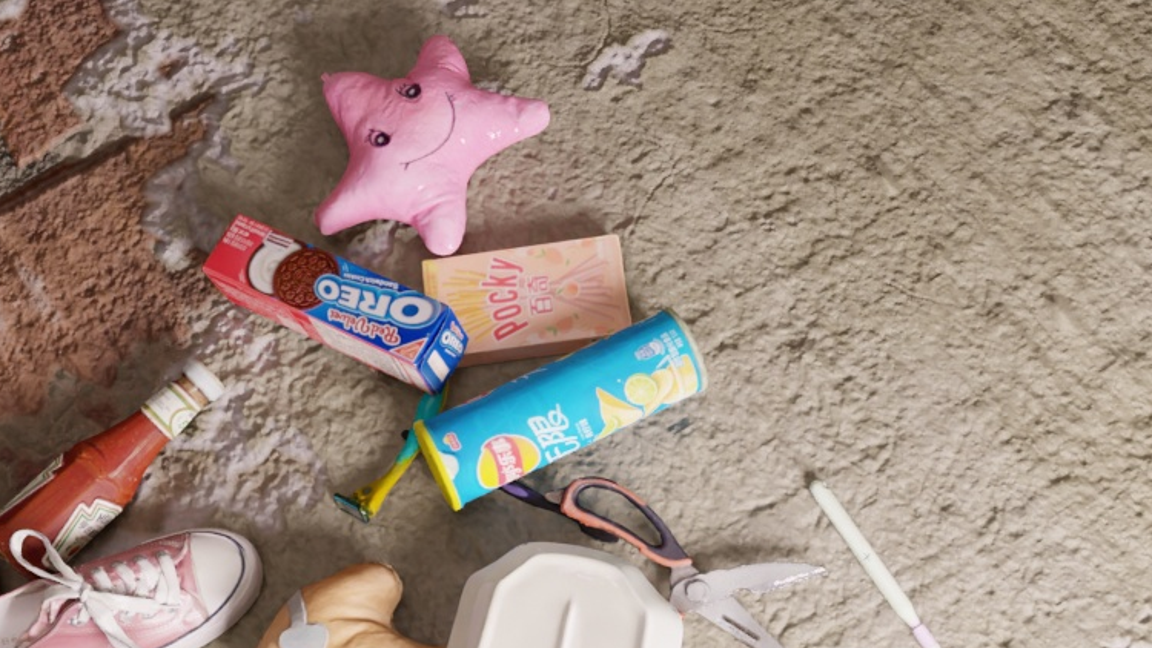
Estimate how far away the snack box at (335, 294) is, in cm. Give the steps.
Edge pixels: (215, 245), (461, 361)
Physical size parallel to the image plane ~ 20.7 cm
Size in the image = sqrt((461 - 215)**2 + (361 - 245)**2) = 272 px
Focal length ~ 1410 px
Depth = focal length * physical size / size in the image = 1410 * 20.7 / 272 = 107.3 cm
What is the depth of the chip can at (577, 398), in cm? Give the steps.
Edge pixels: (429, 468), (692, 340)
Physical size parallel to the image plane ~ 21.6 cm
Size in the image = sqrt((692 - 429)**2 + (468 - 340)**2) = 292 px
Depth = focal length * physical size / size in the image = 1410 * 21.6 / 292 = 104.3 cm
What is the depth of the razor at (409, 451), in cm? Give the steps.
Edge pixels: (446, 389), (339, 508)
Physical size parallel to the image plane ~ 12.1 cm
Size in the image = sqrt((446 - 339)**2 + (508 - 389)**2) = 160 px
Depth = focal length * physical size / size in the image = 1410 * 12.1 / 160 = 106.6 cm
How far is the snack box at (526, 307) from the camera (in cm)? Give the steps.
Edge pixels: (424, 291), (624, 263)
Physical size parallel to the image plane ~ 15.7 cm
Size in the image = sqrt((624 - 424)**2 + (291 - 263)**2) = 202 px
Depth = focal length * physical size / size in the image = 1410 * 15.7 / 202 = 109.6 cm
